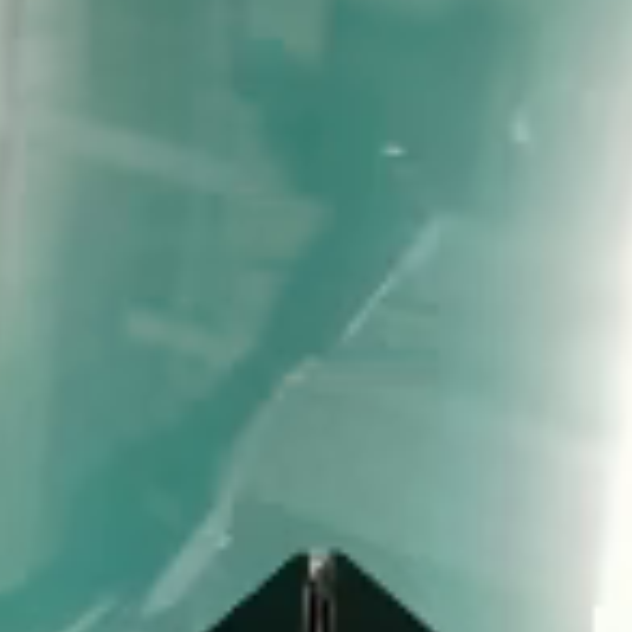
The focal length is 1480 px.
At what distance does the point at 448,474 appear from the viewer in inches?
17.15

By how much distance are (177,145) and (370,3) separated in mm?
83

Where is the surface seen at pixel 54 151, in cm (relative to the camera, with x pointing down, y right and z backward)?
(-5.7, -9.0, -50.8)

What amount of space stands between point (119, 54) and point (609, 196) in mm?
176

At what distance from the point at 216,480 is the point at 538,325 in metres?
0.129

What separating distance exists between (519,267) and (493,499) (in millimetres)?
68

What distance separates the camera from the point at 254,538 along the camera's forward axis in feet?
1.569

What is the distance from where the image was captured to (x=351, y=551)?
0.457m

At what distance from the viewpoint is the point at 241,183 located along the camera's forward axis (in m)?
0.465

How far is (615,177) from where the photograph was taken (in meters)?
0.396

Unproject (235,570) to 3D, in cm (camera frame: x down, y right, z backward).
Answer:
(8.4, -2.7, -48.4)

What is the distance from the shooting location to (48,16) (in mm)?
502

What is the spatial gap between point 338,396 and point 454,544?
0.188 feet

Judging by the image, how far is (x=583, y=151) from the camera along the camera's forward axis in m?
0.401

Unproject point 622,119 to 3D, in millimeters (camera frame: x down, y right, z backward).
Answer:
(-51, 80, -394)

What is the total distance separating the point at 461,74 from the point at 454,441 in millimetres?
105

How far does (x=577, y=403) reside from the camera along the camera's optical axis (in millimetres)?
409

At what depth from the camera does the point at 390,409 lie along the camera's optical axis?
0.444 metres
